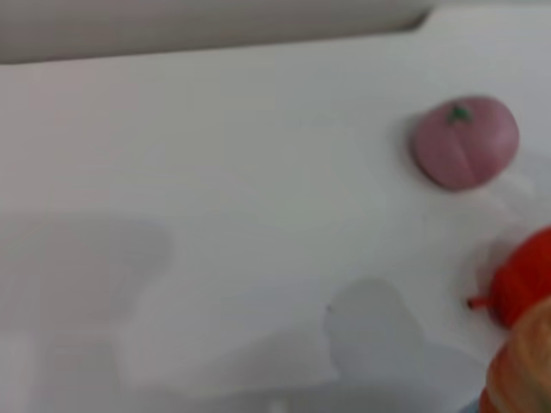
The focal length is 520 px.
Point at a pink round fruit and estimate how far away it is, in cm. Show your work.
Location: (466, 139)
Opposite edges: (446, 103), (486, 182)
Size in pixels = √((486 − 446)² + (182 − 103)²) = 89 px
True size ≈ 5.8 cm
Distance from the camera = focal length × true size ÷ size in pixels = 520 × 5.8 ÷ 89 = 33.9 cm
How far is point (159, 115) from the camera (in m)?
0.292
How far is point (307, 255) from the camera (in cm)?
28.8
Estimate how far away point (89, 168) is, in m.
0.261
